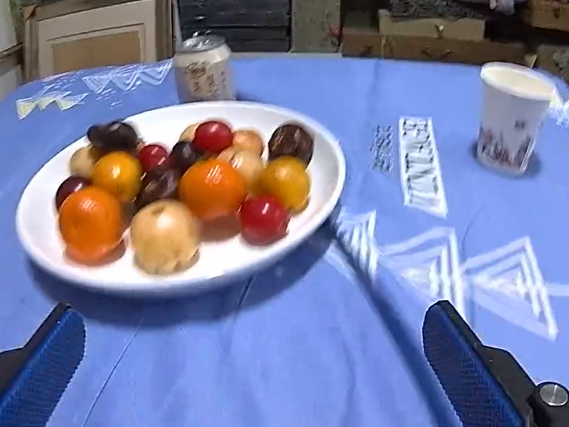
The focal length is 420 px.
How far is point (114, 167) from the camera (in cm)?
28.9
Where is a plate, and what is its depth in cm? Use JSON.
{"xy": [48, 256], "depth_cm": 25.2}
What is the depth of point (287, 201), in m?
0.291
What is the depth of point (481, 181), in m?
0.329
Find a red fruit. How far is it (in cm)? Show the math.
Position in the image: (261, 216)
Endpoints: (240, 224), (289, 214)
Apparent size = sqrt((289 - 240)^2 + (224 - 214)^2) = 50 px
True size ≈ 3.2 cm
Depth = focal length * true size / apparent size = 420 * 3.2 / 50 = 26.9 cm
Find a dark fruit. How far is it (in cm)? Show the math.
Position in the image: (288, 138)
Endpoints: (269, 139), (313, 147)
Apparent size = sqrt((313 - 269)^2 + (147 - 139)^2) = 45 px
True size ≈ 3.7 cm
Depth = focal length * true size / apparent size = 420 * 3.7 / 45 = 34.5 cm
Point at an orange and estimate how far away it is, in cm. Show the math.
Position in the image: (212, 188)
Endpoints: (191, 165), (233, 212)
Apparent size = sqrt((233 - 191)^2 + (212 - 165)^2) = 63 px
True size ≈ 4.1 cm
Depth = focal length * true size / apparent size = 420 * 4.1 / 63 = 27.3 cm
